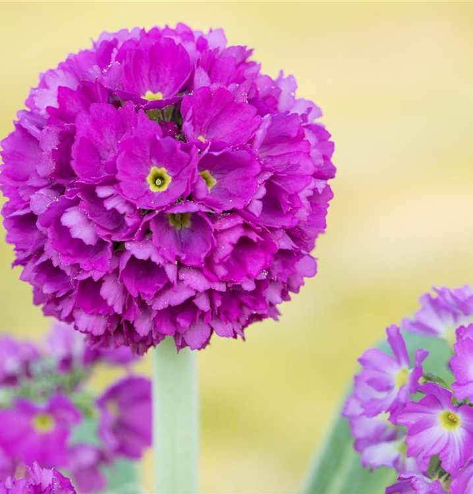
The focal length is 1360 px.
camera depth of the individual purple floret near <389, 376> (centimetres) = 25
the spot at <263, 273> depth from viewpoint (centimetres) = 23
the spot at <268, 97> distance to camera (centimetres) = 24
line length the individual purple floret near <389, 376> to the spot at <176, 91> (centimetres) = 7
